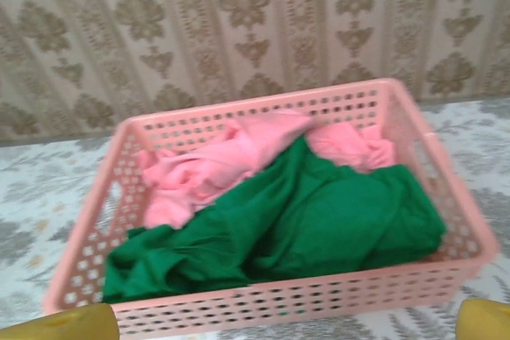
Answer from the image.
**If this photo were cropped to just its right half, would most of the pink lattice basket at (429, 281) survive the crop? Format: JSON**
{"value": "yes"}

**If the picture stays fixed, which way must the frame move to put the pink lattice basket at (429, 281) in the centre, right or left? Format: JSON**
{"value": "right"}

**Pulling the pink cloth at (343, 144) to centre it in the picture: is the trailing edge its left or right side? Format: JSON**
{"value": "right"}

